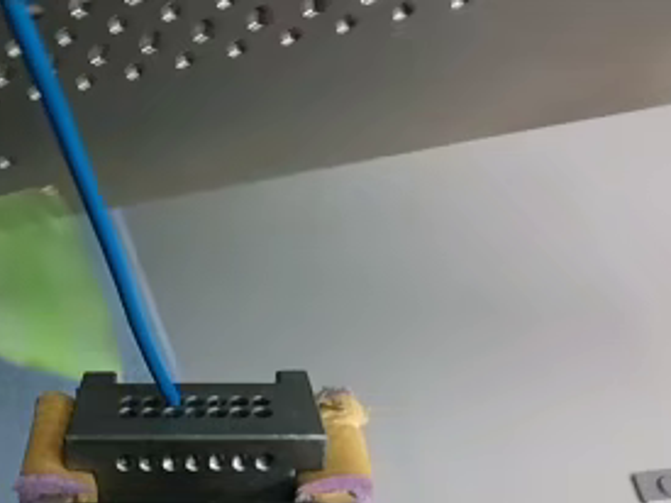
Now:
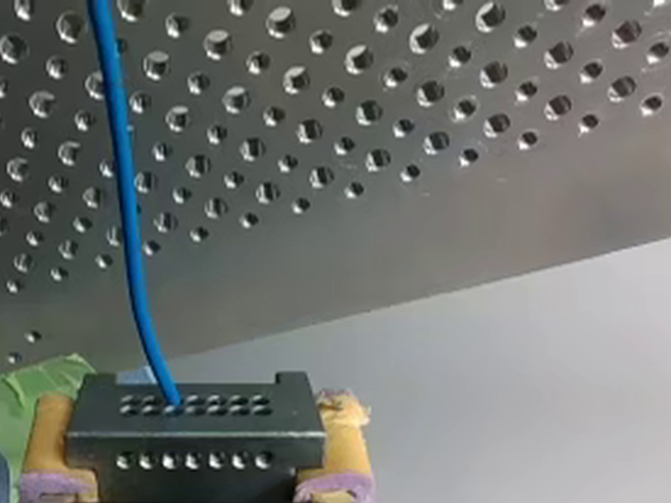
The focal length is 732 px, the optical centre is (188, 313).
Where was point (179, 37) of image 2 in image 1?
out of view
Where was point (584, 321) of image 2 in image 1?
[548, 196]
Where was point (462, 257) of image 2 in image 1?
[441, 112]
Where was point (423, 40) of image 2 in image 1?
out of view
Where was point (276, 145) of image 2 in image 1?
out of view
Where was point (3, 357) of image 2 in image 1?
out of view
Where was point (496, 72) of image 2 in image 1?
out of view
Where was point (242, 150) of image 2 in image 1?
out of view
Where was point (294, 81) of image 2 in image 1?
out of view
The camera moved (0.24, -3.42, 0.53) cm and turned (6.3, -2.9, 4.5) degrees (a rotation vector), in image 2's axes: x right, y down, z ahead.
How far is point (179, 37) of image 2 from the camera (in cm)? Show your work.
Same point in image 1: out of view, so can't triangulate
Estimated depth ~ 22.7 cm
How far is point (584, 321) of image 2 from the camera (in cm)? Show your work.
Same point in image 1: (548, 196)
Lens distortion: small
Corrected for the turn = (548, 196) rotated by (-6.3, 2.9, -4.5) degrees = (582, 246)
Disparity in y = 246 - 321 = -75 px
Pixels from centre = 246 - 313 = -67 px
Depth = (focal length * move down - pixels from centre * move ahead) / disparity = (732 * (-3.42) - (-67) * 0.53) / (-75) = (-2503.44 - (-35.51)) / (-75) = -2467.93 / (-75) = 32.9 cm
